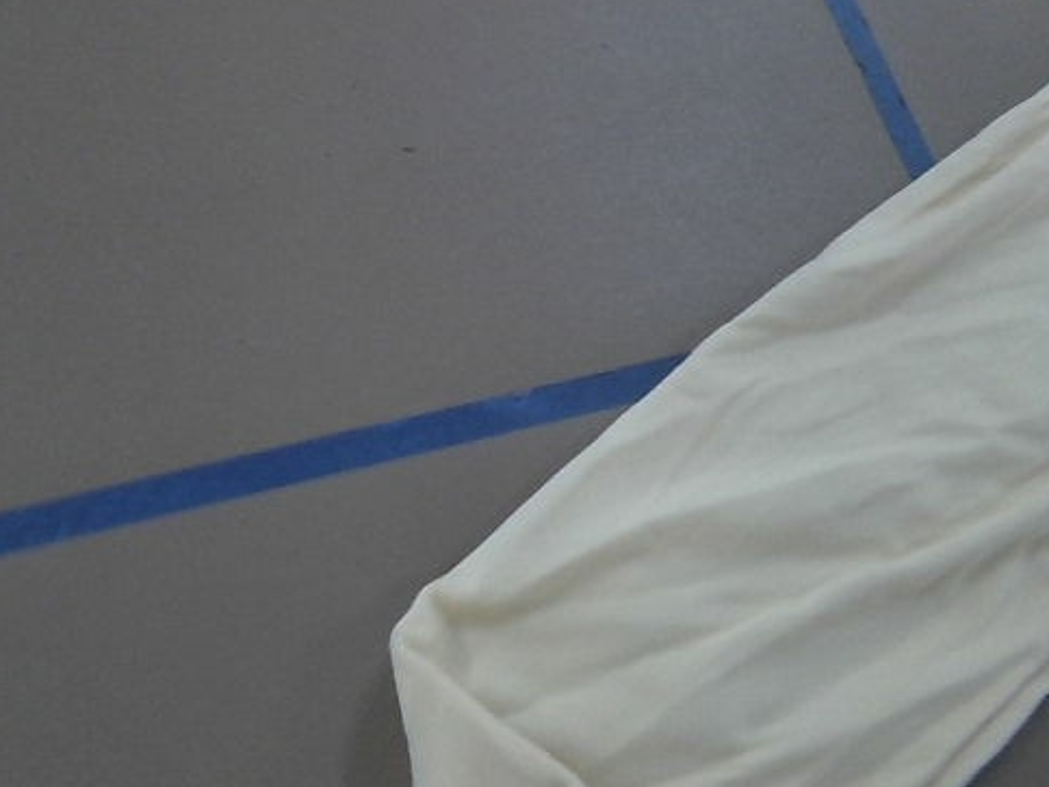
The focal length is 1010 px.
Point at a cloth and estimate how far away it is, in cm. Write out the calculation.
Position in the image: (729, 662)
Opposite edges: (709, 339), (1032, 707)
Size in the image = √((1032 - 709)² + (707 - 339)²) = 490 px
Actual size ≈ 11.7 cm
Distance = focal length × actual size / size in the image = 1010 × 11.7 / 490 = 24.1 cm
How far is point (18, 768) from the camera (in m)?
0.21
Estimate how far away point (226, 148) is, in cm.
26.3
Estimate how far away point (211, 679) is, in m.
0.22
